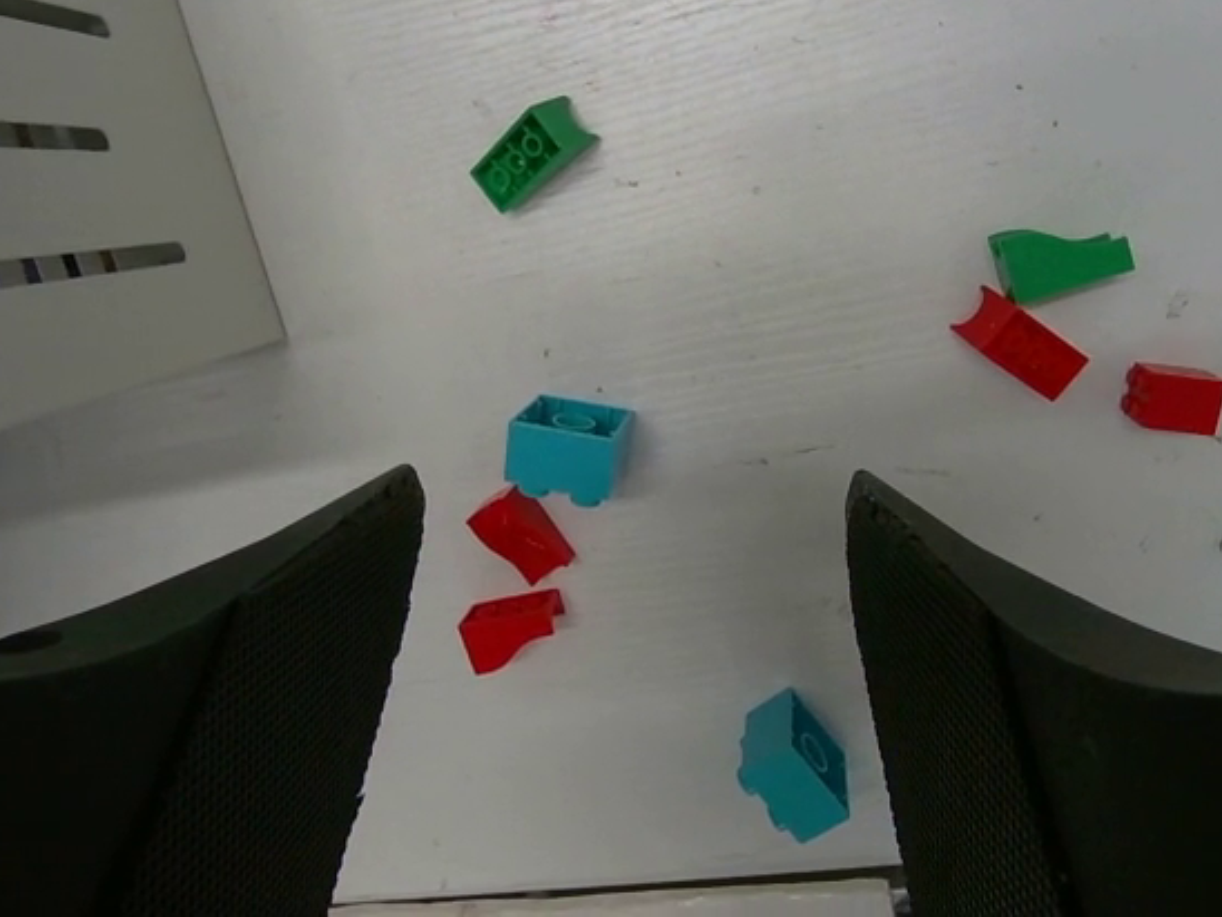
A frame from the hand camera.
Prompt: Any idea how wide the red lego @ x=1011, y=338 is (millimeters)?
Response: 15 mm

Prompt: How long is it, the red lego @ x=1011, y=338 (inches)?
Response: It's about 1.3 in long.

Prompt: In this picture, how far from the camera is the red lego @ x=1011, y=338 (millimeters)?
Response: Roughly 241 mm.

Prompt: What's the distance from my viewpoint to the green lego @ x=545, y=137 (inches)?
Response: I'd say 9.7 in.

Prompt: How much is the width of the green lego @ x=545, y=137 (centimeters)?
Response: Just about 1.8 cm.

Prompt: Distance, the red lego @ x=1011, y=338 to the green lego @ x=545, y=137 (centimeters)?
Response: Straight line: 14.2 cm.

